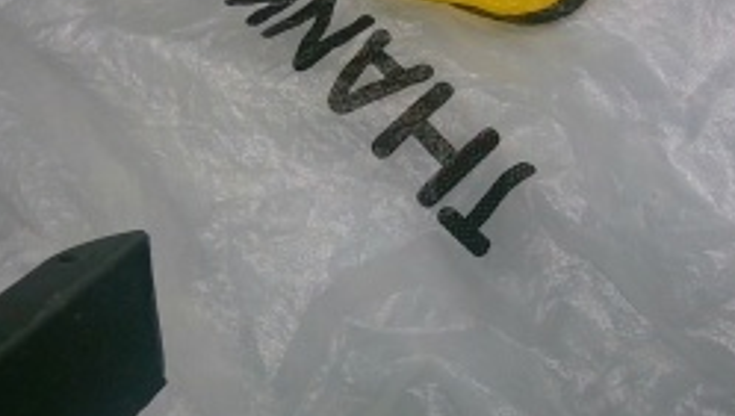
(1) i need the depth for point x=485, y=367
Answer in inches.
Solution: It's 6.1 in away.
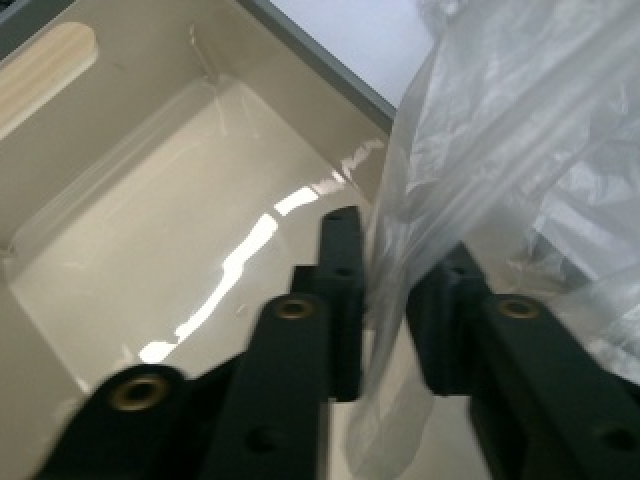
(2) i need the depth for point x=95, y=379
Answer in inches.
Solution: It's 9.1 in away.
